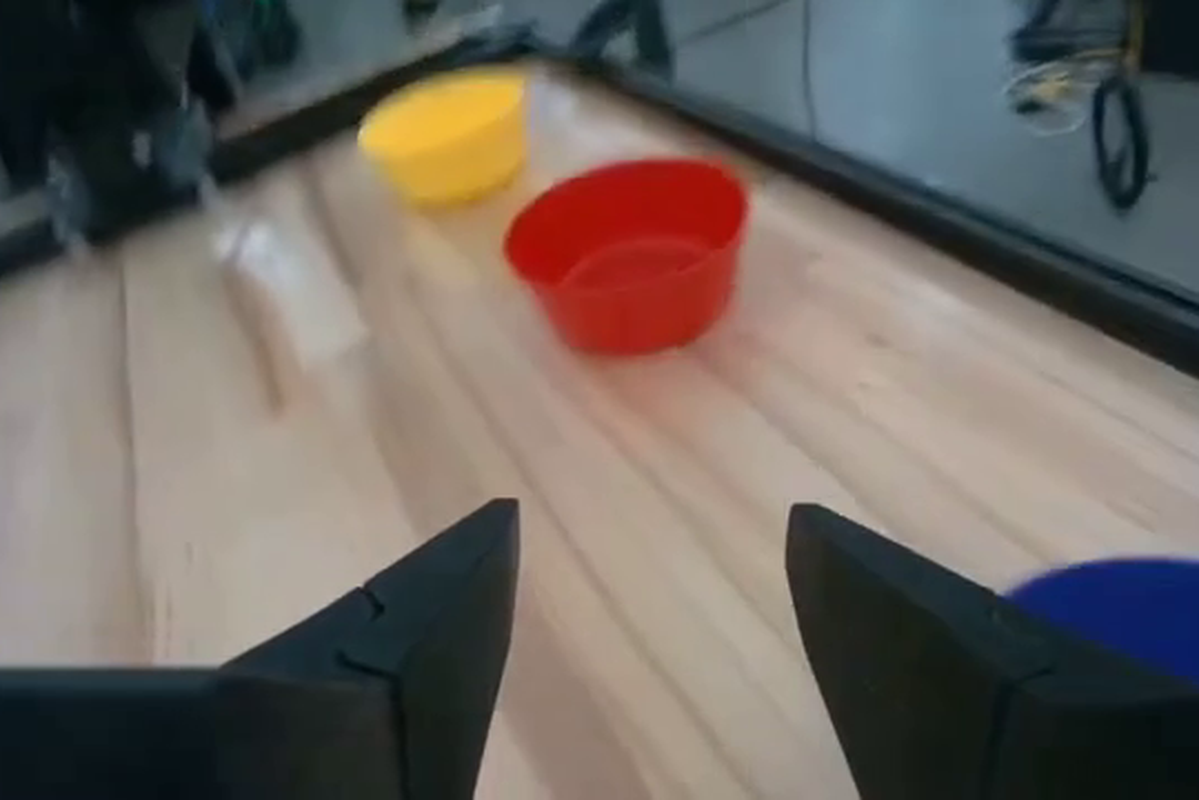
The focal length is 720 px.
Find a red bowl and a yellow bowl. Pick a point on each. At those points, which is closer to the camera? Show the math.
Red bowl: pixel (622, 243), depth ≈ 39.2 cm
Yellow bowl: pixel (425, 121), depth ≈ 52.5 cm
Compare the depths: 39.2 < 52.5
Closer to the camera: red bowl
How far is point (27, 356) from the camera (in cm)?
47.1
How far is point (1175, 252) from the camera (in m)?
1.542
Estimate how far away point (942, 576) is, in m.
0.080
